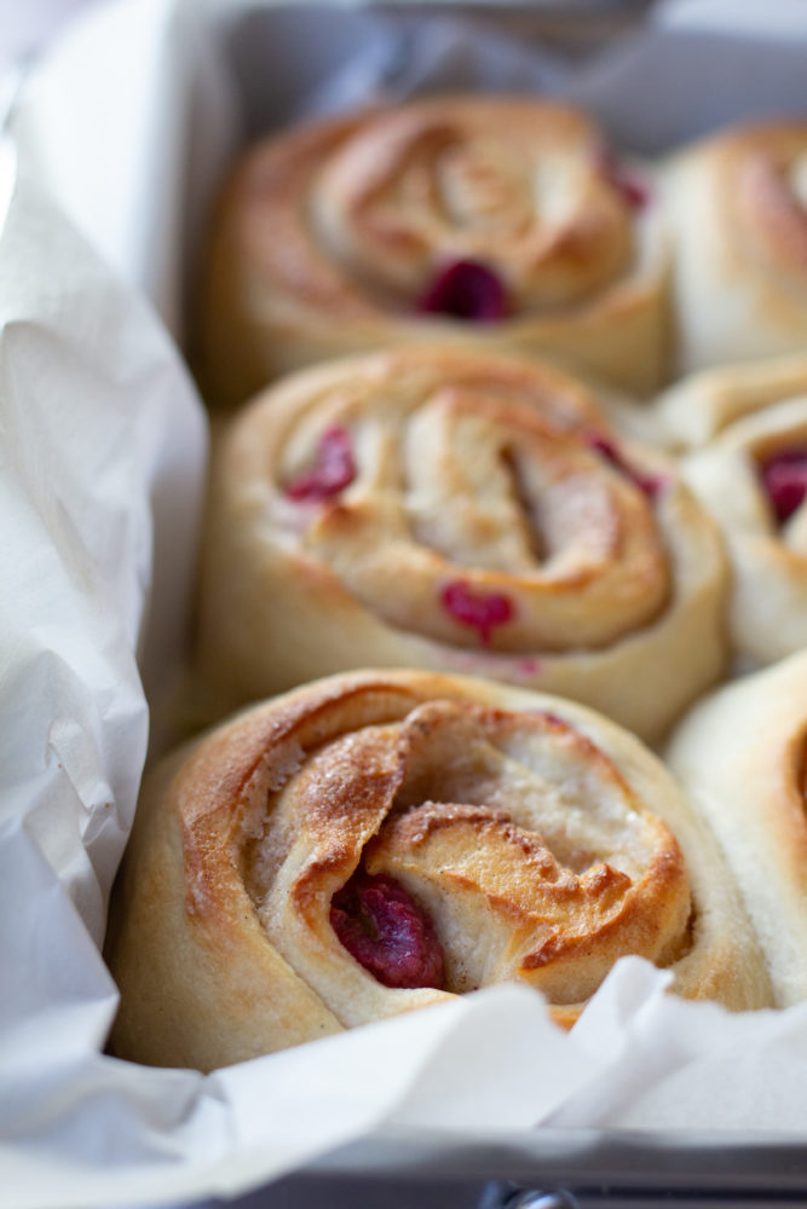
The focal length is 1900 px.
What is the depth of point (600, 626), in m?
0.295
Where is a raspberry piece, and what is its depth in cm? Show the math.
Location: (387, 932)
Edge pixels: (344, 885), (438, 989)
Size in pixels = √((438 − 344)² + (989 − 885)²) = 140 px
Physical size ≈ 1.8 cm
Distance from the camera = focal length × physical size / size in pixels = 1900 × 1.8 / 140 = 24.4 cm
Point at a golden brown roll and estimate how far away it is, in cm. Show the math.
Location: (408, 869)
Edge pixels: (117, 898), (708, 840)
Size in pixels = √((708 − 117)² + (898 − 840)²) = 594 px
Physical size ≈ 7.7 cm
Distance from the camera = focal length × physical size / size in pixels = 1900 × 7.7 / 594 = 24.6 cm
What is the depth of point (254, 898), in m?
0.246
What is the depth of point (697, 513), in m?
0.317
